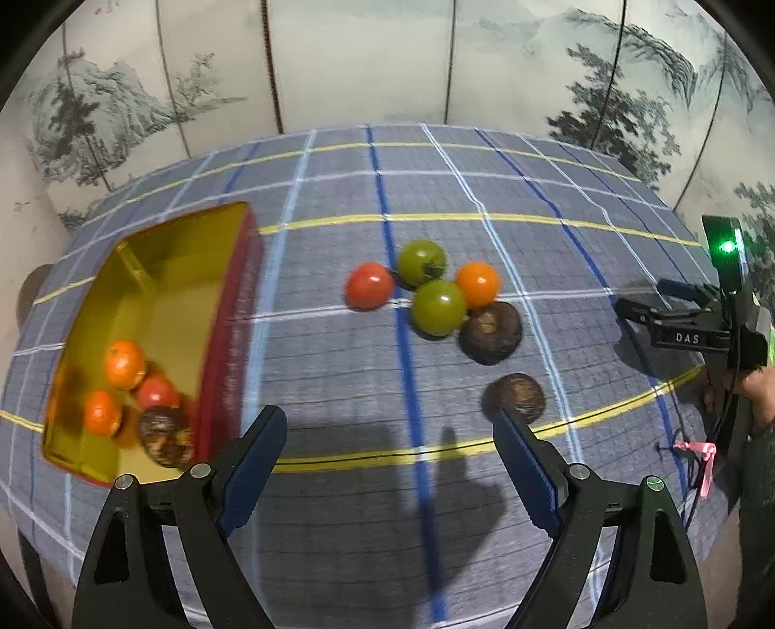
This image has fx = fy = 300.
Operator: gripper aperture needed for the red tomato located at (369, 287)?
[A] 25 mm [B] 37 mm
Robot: [B] 37 mm
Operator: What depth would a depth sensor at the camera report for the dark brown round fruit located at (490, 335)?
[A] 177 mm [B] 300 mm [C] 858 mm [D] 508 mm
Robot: [A] 177 mm
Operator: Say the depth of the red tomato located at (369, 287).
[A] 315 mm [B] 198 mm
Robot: [B] 198 mm
